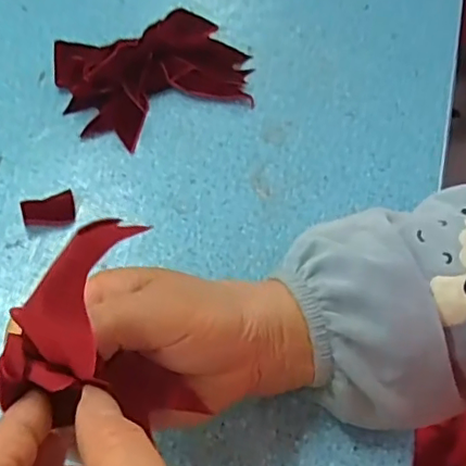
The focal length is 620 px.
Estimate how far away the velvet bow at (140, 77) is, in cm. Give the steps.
Opposite edges: (66, 107), (250, 57)
True size ≈ 14.6 cm
Apparent size = √((250 - 66)² + (107 - 57)²) = 191 px
Distance from the camera = focal length · true size / apparent size = 620 · 14.6 / 191 = 47.4 cm
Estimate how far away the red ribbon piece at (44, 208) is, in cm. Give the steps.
Opposite edges: (22, 218), (75, 205)
True size ≈ 3.6 cm
Apparent size = √((75 - 22)² + (218 - 205)²) = 55 px
Distance from the camera = focal length · true size / apparent size = 620 · 3.6 / 55 = 40.6 cm
